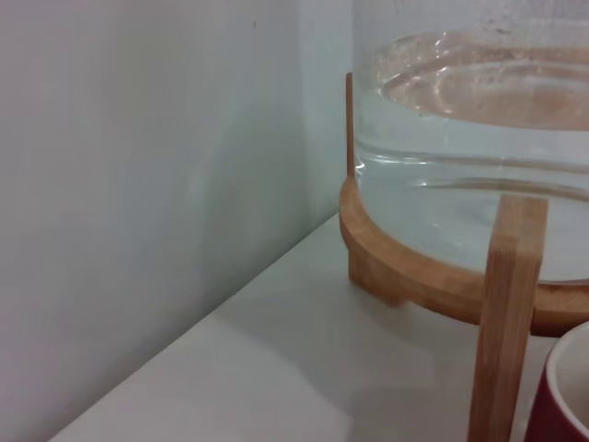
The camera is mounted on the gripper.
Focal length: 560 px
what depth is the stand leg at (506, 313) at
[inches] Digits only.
6.5
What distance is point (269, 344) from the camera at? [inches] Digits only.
12.8
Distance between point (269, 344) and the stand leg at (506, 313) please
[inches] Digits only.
7.2
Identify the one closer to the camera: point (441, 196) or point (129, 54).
point (441, 196)
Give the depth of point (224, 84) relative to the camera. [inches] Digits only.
12.1
